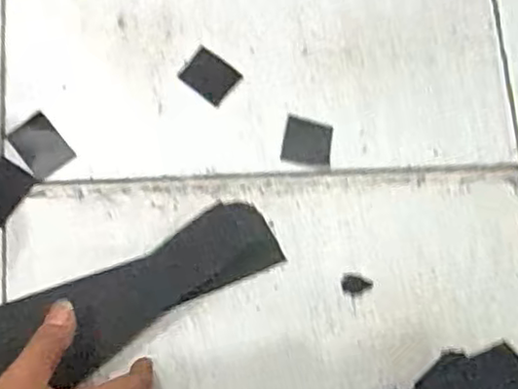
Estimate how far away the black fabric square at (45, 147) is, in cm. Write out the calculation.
Edge pixels: (20, 123), (58, 171)
Physical size ≈ 4.6 cm
Size in pixels = √((58 − 20)² + (171 − 123)²) = 61 px
Focal length ≈ 660 px
Depth = focal length × physical size ÷ size in pixels = 660 × 4.6 ÷ 61 = 49.8 cm
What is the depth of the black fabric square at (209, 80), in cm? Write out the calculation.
Edge pixels: (188, 59), (232, 93)
Physical size ≈ 4.4 cm
Size in pixels = √((232 − 188)² + (93 − 59)²) = 56 px
Depth = focal length × physical size ÷ size in pixels = 660 × 4.4 ÷ 56 = 51.9 cm
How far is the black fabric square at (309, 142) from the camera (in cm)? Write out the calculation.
Edge pixels: (282, 138), (332, 147)
Physical size ≈ 3.9 cm
Size in pixels = √((332 − 282)² + (147 − 138)²) = 51 px
Depth = focal length × physical size ÷ size in pixels = 660 × 3.9 ÷ 51 = 50.5 cm
